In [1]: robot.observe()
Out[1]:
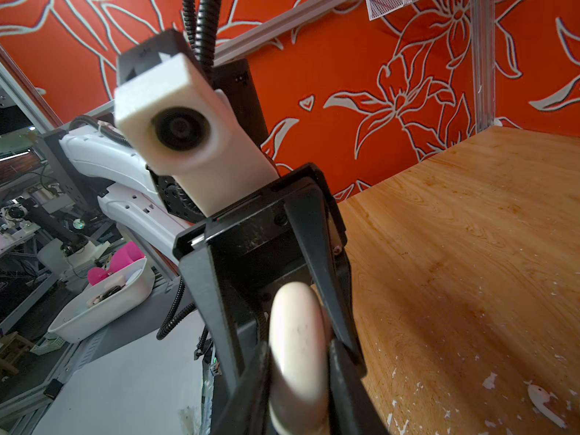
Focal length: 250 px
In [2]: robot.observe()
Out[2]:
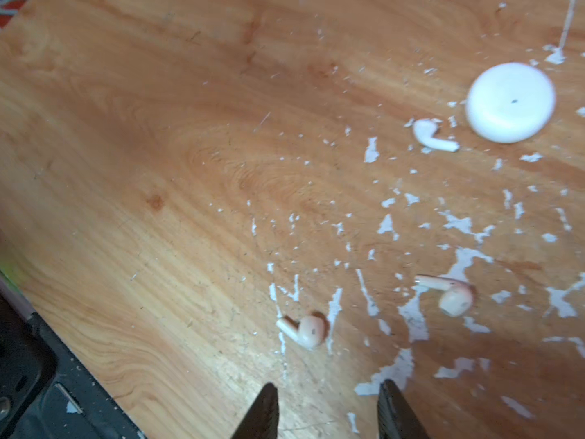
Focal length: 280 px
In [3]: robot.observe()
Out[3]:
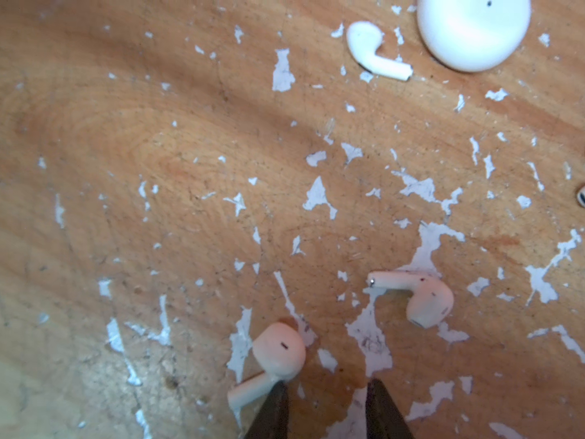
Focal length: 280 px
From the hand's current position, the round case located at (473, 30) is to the right.
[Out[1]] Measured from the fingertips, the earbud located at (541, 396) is 30 centimetres away.
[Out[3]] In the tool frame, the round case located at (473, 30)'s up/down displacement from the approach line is 11 centimetres up.
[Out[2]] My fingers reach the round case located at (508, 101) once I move 11 centimetres to the right, 8 centimetres up and 12 centimetres forward.
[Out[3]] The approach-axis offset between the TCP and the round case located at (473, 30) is 8 centimetres.
